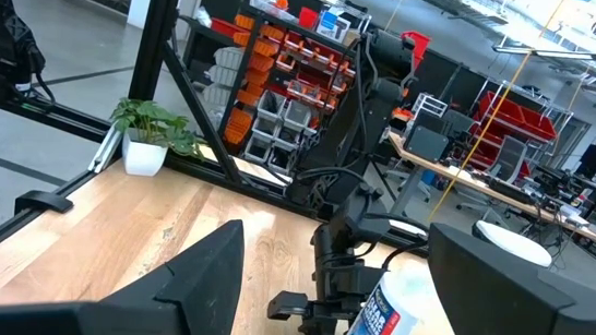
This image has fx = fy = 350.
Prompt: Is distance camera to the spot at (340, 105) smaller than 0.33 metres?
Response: No

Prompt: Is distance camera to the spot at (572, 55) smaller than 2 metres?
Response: No

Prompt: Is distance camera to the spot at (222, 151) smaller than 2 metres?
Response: Yes

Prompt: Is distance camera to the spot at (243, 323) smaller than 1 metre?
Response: Yes

